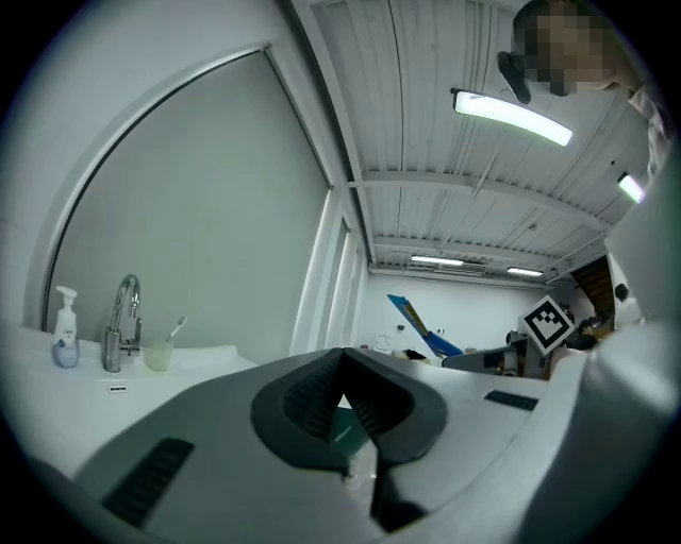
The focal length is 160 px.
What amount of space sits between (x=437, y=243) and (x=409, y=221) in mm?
856

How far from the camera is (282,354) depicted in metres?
1.228

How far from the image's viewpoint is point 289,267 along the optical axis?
4.143 feet

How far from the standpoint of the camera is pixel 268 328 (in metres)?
1.058

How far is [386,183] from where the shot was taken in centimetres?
177.9

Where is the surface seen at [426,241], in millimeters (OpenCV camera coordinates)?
(1747, -624, 2988)

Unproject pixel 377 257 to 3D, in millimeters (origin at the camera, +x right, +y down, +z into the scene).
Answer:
(964, -382, 4045)

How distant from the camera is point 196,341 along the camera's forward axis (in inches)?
21.66

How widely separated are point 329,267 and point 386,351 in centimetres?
292.6

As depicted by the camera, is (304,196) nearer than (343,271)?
Yes

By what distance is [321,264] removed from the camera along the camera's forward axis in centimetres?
154.3

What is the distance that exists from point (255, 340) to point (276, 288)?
387 millimetres

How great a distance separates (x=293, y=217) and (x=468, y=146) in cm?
194.5

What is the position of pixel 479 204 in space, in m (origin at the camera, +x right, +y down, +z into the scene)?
(2.054, -1.004, 1.821)

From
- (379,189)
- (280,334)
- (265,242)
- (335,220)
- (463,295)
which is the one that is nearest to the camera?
(265,242)

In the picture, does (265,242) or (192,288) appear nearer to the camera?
(192,288)

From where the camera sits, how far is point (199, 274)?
581mm

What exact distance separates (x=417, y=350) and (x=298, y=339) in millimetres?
3492

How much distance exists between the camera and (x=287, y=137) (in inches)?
39.19

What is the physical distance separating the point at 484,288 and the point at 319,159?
5.032 m

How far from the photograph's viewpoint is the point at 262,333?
3.280 ft

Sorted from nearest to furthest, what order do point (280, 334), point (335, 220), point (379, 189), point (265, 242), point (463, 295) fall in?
point (265, 242) < point (280, 334) < point (335, 220) < point (379, 189) < point (463, 295)

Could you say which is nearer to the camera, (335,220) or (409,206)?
(335,220)
